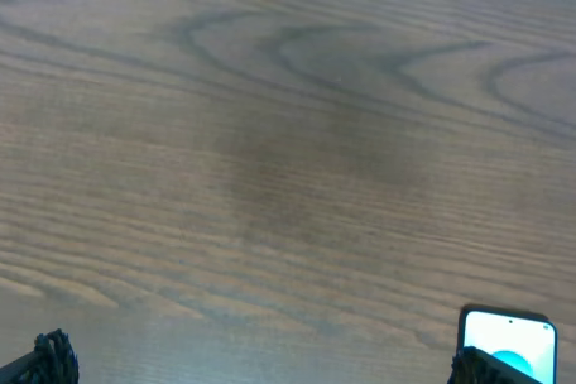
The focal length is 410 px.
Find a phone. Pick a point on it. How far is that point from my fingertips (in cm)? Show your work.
Where the fingertips would meet: at (258, 373), depth ≈ 9.5 cm
Phone: at (514, 334), depth ≈ 32.3 cm
Ahead = object depth − fingertip depth = 32.3 − 9.5 = 22.8 cm
Right of the fingertips ≈ 20.1 cm
Down from the fingertips ≈ 5.0 cm
Straight-line distance = √(ahead² + right² + down²) = √(22.8² + 20.1² + 5.0²) = 30.8 cm
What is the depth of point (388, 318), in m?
0.333
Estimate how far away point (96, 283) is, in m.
0.334
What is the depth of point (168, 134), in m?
0.361
